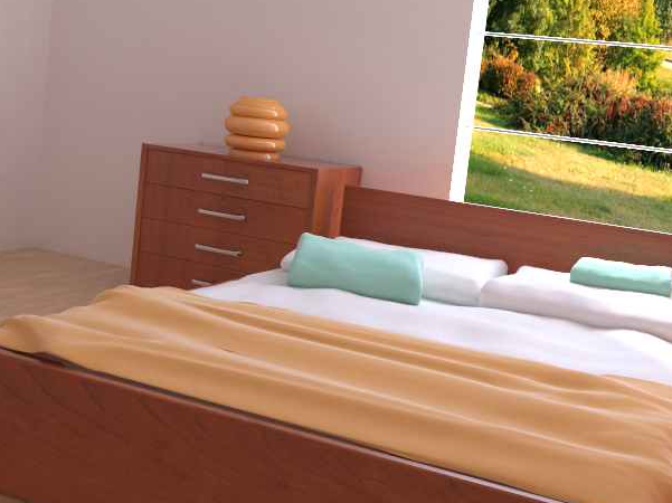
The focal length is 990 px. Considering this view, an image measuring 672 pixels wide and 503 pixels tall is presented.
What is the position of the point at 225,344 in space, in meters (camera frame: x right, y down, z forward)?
(-0.25, 0.21, 2.22)

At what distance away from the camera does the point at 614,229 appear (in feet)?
11.3

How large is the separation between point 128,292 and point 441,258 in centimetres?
126

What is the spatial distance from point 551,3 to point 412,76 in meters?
2.10

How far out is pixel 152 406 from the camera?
1907mm

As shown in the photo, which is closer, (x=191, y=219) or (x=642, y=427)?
(x=642, y=427)

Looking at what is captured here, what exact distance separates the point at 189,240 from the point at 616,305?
1.79 m

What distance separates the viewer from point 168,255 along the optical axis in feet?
13.3

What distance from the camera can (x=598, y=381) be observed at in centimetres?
214

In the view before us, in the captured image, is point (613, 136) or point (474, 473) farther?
point (613, 136)

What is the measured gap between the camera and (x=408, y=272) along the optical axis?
3.00 metres

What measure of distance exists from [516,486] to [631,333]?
130cm

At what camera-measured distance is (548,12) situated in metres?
5.70

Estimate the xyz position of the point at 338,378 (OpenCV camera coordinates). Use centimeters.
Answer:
(0, 26, 206)

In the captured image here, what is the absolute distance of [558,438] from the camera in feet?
6.01

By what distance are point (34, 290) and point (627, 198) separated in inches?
133

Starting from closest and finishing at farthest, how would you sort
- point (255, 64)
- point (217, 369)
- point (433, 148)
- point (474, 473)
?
point (474, 473)
point (217, 369)
point (433, 148)
point (255, 64)

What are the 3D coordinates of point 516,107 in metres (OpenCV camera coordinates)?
(1.06, -0.85, 5.81)

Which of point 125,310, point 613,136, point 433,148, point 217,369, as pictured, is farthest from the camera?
point 613,136

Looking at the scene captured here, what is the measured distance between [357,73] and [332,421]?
2469mm

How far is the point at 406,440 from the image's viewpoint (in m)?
1.77

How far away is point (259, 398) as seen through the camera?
1.91m

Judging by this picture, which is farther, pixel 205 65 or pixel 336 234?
pixel 205 65
